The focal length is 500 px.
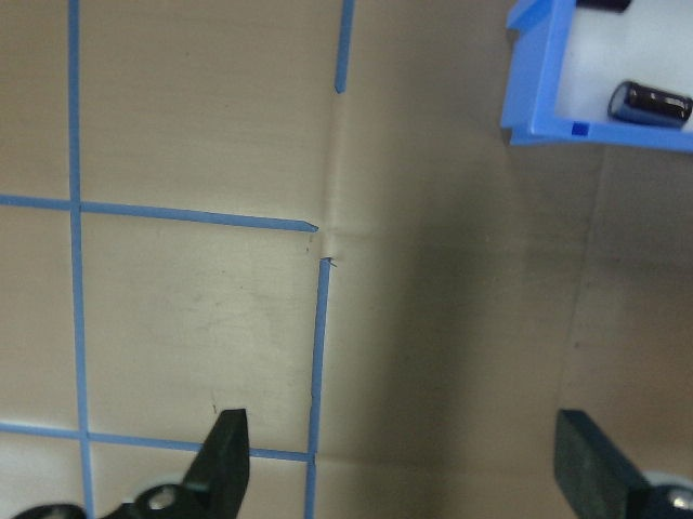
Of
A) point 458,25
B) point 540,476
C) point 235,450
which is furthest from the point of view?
point 540,476

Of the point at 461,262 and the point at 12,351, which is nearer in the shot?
the point at 461,262

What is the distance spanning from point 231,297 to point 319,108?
0.196m

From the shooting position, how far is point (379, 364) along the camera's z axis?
0.487 meters

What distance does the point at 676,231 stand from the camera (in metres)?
0.445

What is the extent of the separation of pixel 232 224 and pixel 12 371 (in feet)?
0.924

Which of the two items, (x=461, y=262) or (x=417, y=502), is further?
(x=417, y=502)

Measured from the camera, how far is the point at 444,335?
0.477m

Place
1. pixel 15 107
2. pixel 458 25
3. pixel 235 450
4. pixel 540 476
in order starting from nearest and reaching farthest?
pixel 235 450
pixel 458 25
pixel 15 107
pixel 540 476

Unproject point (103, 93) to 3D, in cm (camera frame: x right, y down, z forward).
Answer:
(-22.2, -15.0, 44.9)

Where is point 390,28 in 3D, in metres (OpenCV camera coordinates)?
(0.033, -0.197, 0.425)

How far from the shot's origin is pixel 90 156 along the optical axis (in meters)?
0.462

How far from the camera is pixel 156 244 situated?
1.558 ft

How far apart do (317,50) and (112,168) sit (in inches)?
8.55

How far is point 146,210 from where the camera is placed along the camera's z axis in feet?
1.539

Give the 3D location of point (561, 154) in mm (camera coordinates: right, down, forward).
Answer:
(184, -93, 437)

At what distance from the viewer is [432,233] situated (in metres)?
0.458

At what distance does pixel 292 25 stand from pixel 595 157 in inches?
11.23

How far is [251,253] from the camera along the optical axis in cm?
47.2

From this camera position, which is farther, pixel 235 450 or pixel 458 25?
pixel 458 25

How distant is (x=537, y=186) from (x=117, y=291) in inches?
15.99

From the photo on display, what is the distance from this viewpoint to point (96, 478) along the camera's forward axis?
53.1cm

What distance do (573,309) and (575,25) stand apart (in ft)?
0.809
